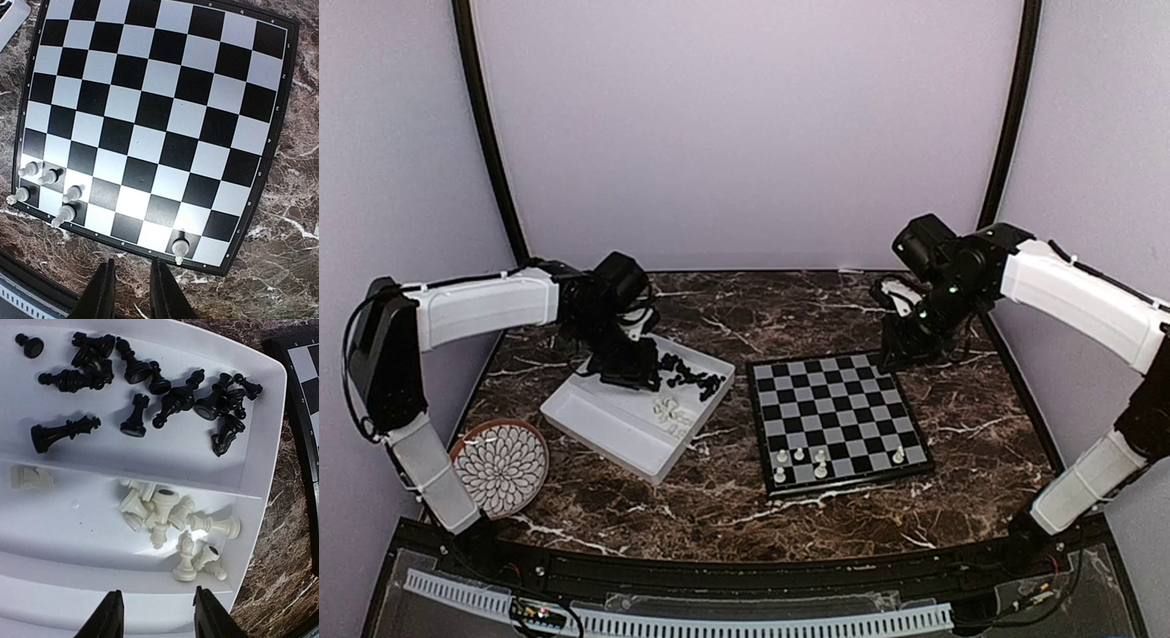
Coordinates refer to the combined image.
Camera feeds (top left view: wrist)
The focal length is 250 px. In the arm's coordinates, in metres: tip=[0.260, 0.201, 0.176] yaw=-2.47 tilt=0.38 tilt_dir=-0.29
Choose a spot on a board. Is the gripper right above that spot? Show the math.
Board: at (152, 111)
Spot straight below the gripper: (167, 179)
Gap right in the image ≈ -0.014 m
Gap up in the image ≈ 0.066 m
Image right, in the arm's axes = (cos(yaw), sin(yaw)) = (cos(-2.47), sin(-2.47)) = (-0.783, -0.622)
Image up, in the arm's axes = (-sin(yaw), cos(yaw)) = (0.622, -0.783)
Move = gap right · image right + gap up · image up = -0.014 · (-0.783, -0.622) + 0.066 · (0.622, -0.783) = (0.052, -0.043) m
Goal = tip + move = (0.260, 0.201) + (0.052, -0.043) = (0.312, 0.158) m
Distance to move = √(0.052² + (-0.043)²) = 0.067 m
Lined up (within 0.02 m)? 0.067 ≥ 0.02, so no
